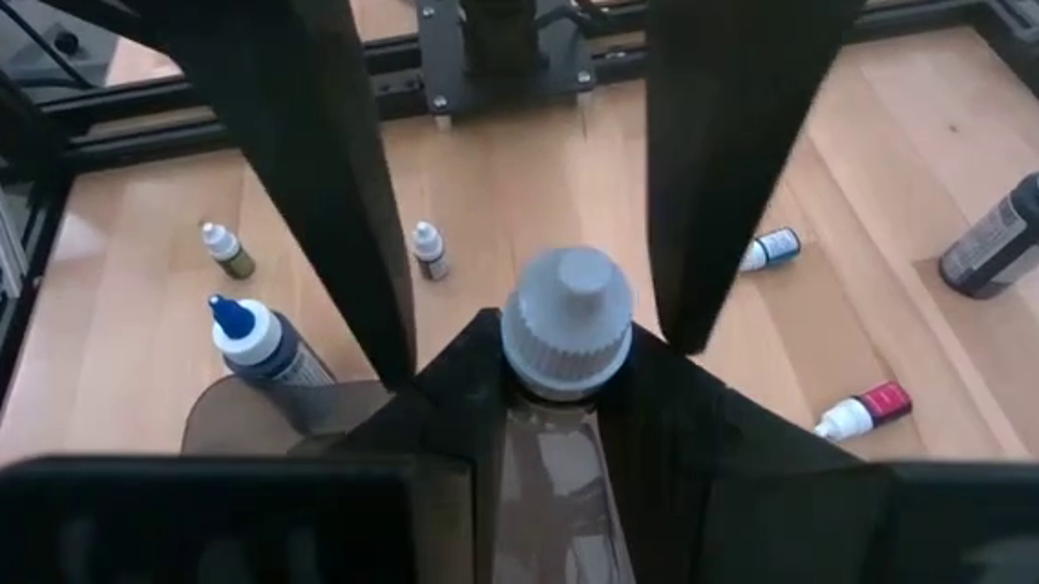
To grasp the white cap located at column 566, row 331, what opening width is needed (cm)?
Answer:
1.7
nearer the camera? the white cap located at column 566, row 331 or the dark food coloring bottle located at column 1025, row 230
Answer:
white cap
